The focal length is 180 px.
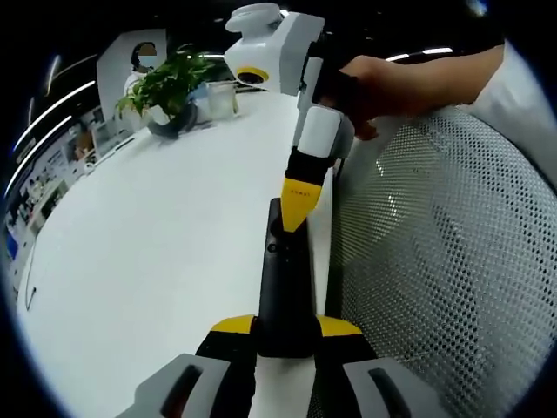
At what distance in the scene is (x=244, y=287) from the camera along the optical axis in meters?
0.142

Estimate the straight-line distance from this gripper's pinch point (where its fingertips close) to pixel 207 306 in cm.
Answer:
6.6

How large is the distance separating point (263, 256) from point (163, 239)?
0.404 feet

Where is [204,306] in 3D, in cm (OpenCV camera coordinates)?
(-6.8, 6.9, 12.9)

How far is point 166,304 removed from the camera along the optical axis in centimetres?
12.6

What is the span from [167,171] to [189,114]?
308 millimetres

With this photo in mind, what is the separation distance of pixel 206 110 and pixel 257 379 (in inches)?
26.14

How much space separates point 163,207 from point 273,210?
6.58 inches

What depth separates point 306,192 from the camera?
0.407 ft

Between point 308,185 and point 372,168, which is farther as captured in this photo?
point 372,168

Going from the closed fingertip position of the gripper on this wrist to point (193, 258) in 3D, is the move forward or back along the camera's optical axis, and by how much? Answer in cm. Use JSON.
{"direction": "forward", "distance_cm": 3.7}

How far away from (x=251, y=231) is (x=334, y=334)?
0.433 ft

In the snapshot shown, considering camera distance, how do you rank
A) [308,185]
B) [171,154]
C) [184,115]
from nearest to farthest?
[308,185]
[171,154]
[184,115]

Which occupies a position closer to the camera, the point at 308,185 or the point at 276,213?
the point at 308,185

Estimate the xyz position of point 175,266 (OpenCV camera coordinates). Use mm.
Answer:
(-112, 43, 155)

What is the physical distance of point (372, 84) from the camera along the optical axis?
93mm

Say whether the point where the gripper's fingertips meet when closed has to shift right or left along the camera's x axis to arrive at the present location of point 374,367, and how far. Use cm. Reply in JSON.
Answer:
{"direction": "right", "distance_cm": 3.6}

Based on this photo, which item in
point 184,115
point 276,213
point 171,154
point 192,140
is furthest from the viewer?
point 184,115

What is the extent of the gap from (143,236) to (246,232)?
0.465 ft

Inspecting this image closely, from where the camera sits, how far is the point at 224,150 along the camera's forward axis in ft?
1.082

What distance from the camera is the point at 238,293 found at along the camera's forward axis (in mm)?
139

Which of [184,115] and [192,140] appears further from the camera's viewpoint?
[184,115]

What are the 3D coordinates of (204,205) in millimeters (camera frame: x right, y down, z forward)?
(-105, -23, 216)

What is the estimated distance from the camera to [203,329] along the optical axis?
0.377 ft

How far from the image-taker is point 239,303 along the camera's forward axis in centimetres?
13.3

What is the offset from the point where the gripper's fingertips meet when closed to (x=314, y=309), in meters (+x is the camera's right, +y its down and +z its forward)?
(0.022, 0.013, 0.000)

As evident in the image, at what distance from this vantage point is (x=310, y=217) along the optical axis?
197 millimetres
